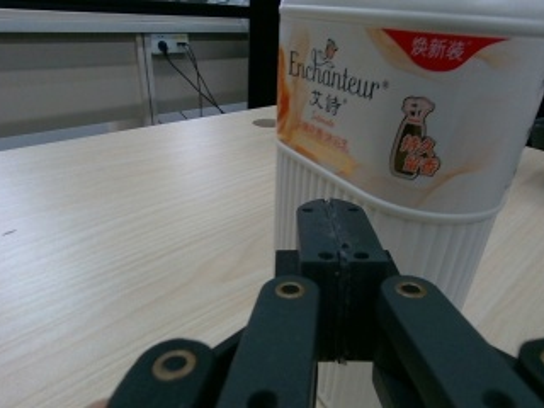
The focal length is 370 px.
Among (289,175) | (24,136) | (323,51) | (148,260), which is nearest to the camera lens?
(323,51)

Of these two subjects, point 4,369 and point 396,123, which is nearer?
point 396,123

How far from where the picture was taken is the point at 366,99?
0.115 m

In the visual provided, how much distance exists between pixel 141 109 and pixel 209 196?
59.73 inches

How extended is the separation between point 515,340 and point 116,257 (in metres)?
0.275

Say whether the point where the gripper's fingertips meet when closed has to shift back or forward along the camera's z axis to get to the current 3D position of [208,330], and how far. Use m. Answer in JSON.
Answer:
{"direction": "forward", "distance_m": 0.107}

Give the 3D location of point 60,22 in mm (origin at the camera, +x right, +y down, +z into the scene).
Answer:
(-771, -663, 1397)

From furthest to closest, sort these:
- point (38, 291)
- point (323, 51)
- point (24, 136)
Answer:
point (24, 136) → point (38, 291) → point (323, 51)

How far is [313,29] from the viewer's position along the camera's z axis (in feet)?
0.413

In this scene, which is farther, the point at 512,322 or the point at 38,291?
the point at 38,291

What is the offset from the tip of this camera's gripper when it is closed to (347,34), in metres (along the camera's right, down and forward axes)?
(0.006, -0.061, 0.001)

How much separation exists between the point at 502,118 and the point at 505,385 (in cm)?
8.0

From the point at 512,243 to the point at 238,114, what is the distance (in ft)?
1.563

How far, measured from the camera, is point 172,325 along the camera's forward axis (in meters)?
0.223

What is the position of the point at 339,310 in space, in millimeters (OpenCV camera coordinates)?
(15, 23, 80)

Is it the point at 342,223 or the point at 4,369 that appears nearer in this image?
the point at 342,223

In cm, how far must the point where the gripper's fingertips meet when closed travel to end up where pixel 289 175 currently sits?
5.6

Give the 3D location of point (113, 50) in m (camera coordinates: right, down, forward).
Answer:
(-0.650, -0.633, 1.559)

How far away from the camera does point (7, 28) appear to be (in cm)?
133.0

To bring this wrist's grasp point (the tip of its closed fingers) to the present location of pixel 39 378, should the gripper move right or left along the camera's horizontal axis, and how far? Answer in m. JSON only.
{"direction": "left", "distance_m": 0.132}

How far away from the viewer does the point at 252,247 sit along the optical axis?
0.978ft

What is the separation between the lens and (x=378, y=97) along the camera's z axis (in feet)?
0.365

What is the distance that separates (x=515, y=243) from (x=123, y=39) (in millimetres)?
1666

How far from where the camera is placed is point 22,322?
22.4cm

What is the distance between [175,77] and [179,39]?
0.166 m

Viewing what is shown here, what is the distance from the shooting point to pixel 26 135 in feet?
5.114

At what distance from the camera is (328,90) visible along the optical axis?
12.8 cm
